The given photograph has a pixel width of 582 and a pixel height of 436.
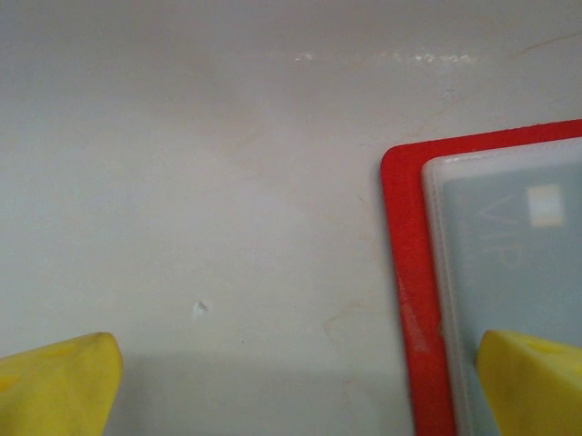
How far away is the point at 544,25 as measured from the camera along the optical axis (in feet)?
0.354

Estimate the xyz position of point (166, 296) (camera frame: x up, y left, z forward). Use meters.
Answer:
(-0.026, 0.041, 0.117)

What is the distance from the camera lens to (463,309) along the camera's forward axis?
0.106 m

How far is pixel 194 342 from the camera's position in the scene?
115 mm

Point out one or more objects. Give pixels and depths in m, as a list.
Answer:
- grey card marked VIP (509,262): 0.105 m
- red card holder (406,272): 0.107 m

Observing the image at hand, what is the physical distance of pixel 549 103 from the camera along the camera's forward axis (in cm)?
10.7

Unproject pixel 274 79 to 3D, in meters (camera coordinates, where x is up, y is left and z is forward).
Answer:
(0.045, 0.006, 0.116)

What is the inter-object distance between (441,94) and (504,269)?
0.057m

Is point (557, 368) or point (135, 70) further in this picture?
point (135, 70)

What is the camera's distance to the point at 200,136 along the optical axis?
0.388 ft

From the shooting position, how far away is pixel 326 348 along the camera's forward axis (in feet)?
0.362

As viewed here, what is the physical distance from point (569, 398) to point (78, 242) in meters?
0.138

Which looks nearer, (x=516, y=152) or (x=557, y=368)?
(x=557, y=368)

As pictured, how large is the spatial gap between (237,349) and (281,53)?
0.097 m

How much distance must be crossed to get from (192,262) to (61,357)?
0.151ft

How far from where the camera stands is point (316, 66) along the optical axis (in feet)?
0.377

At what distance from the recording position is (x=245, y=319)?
0.372 ft
